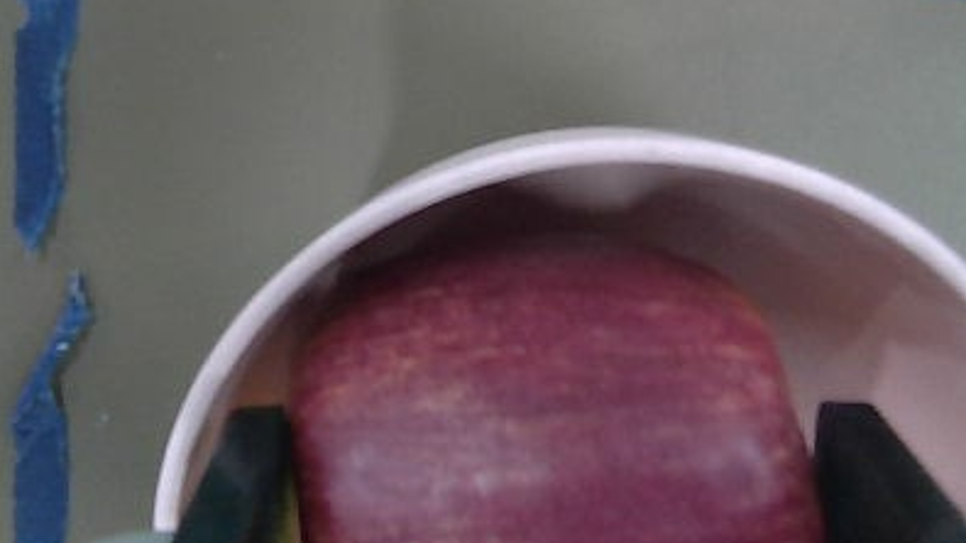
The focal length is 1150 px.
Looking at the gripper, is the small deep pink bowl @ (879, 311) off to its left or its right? right
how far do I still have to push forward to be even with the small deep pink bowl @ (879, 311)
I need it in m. 0.035 m
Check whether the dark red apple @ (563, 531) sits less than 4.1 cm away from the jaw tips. yes
